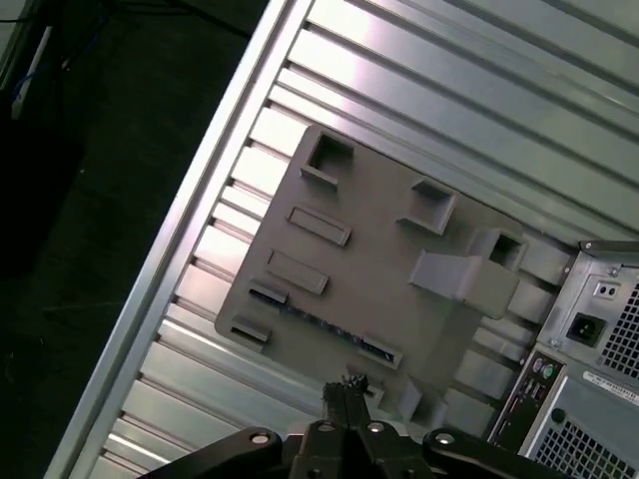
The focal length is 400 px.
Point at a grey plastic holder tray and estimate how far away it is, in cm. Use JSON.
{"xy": [322, 298], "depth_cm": 35.4}
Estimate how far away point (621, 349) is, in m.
0.285
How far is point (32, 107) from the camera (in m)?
1.124
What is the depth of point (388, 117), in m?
0.360
